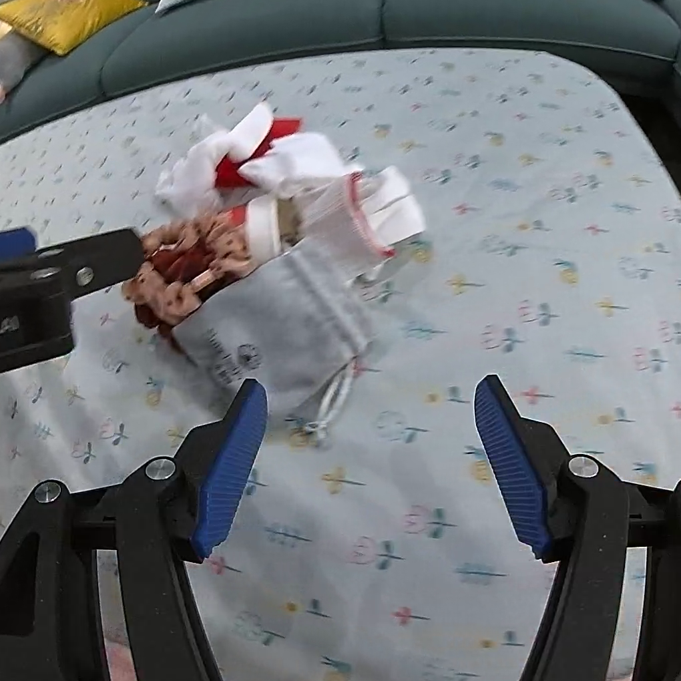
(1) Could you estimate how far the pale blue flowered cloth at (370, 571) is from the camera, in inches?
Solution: about 6.5 inches
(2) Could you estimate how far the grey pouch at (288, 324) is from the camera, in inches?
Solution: about 8.4 inches
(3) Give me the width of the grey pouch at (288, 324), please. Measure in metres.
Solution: about 0.088 metres
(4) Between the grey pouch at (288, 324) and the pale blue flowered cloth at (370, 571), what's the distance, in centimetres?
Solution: about 13.4 centimetres
